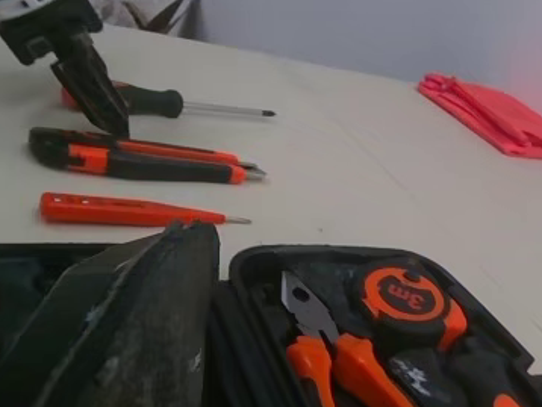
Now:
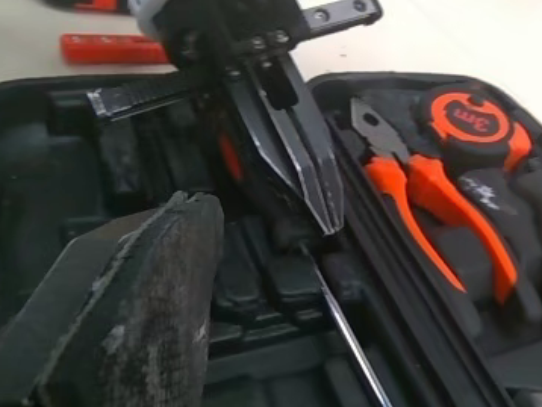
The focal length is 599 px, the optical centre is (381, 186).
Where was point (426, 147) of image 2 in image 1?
[356, 325]
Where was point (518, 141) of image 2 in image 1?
[454, 319]
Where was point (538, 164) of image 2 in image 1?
[474, 344]
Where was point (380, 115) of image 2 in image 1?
[311, 290]
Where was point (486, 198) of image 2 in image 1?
[418, 383]
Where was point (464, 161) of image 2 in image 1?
[395, 341]
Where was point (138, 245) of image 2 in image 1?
on the gripper
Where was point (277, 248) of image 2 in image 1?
out of view
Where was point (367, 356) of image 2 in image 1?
out of view
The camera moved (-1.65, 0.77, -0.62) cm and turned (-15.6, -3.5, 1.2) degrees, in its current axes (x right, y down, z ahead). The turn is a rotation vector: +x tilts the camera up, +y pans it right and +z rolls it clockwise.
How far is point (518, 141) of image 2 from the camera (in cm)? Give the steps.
Match in image 1: (454, 319)
Lens distortion: small
With the camera's turn undone = (454, 319) rotated by (15.6, 3.5, -1.2) degrees = (491, 152)
Parallax in x = 491 - 518 = -27 px
Pixels from centre = 491 - 381 = 110 px
Depth = (focal length * move right - pixels from centre * move ahead) / parallax = (599 * (-1.65) - 110 * (-0.62)) / (-27) = (-988.35 - (-68.2)) / (-27) = -920.15 / (-27) = 34.1 cm
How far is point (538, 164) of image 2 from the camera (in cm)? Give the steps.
Match in image 1: (474, 344)
Lens distortion: small
With the camera's turn undone = (474, 344) rotated by (15.6, 3.5, -1.2) degrees = (510, 176)
Parallax in x = 510 - 538 = -28 px
Pixels from centre = 510 - 381 = 129 px
Depth = (focal length * move right - pixels from centre * move ahead) / parallax = (599 * (-1.65) - 129 * (-0.62)) / (-28) = (-988.35 - (-79.98)) / (-28) = -908.37 / (-28) = 32.4 cm
